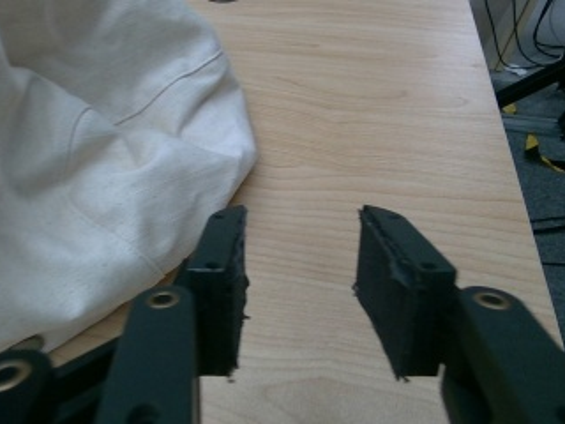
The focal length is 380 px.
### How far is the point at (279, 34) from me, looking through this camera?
It's 34.2 cm away.

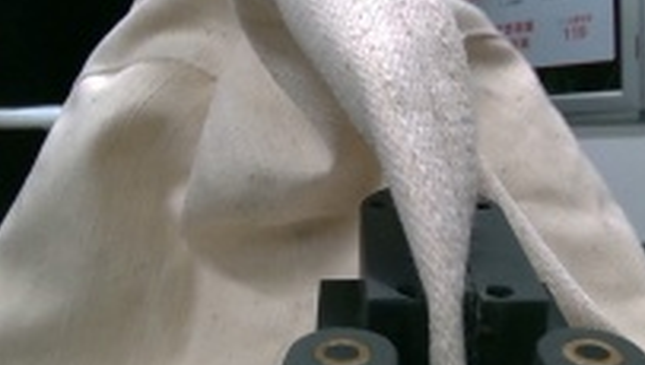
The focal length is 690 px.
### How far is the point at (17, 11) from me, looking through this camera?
It's 107.9 cm away.

